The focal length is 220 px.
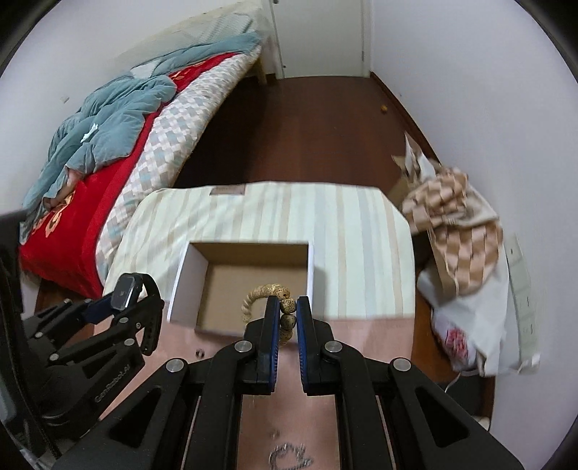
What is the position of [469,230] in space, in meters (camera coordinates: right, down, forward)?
(0.571, -0.049, 0.528)

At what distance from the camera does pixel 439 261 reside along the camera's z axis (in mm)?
507

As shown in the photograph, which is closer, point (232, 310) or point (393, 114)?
point (232, 310)

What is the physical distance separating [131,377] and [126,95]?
3.699 feet

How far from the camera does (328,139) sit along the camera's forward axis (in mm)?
1169

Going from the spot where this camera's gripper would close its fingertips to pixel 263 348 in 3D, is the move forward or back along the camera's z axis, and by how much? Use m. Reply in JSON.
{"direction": "back", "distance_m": 0.052}

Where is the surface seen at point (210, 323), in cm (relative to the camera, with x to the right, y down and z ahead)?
(-11.6, 11.8, 30.9)

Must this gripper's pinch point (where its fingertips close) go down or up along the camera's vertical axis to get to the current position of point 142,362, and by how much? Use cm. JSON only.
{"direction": "down", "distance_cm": 3.1}

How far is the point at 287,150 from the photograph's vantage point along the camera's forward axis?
1.153 meters

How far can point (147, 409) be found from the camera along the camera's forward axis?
0.043 m

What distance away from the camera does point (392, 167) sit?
101.6 cm

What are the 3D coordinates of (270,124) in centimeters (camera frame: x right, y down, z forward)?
(-11.5, -79.7, 131.5)

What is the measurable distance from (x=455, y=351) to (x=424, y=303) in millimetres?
247

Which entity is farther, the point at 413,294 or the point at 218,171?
the point at 218,171

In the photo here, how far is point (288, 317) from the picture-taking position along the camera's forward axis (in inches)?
4.82

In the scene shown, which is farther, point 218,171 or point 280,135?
point 280,135

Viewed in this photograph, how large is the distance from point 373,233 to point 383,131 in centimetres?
116.8

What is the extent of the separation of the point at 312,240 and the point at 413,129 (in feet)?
4.261

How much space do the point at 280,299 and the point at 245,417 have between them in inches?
9.46

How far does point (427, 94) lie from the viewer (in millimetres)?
838

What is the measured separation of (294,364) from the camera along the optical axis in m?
0.269

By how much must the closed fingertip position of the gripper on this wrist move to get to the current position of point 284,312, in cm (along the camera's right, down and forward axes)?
(-0.3, 0.2, -0.5)

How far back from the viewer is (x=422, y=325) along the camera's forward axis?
64.1cm

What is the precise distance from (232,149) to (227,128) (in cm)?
29.4

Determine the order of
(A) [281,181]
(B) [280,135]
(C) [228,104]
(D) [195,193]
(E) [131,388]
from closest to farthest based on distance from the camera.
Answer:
(E) [131,388]
(D) [195,193]
(A) [281,181]
(B) [280,135]
(C) [228,104]

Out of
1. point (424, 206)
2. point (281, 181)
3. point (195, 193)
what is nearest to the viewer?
point (195, 193)

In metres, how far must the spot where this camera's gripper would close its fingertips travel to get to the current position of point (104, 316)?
0.160
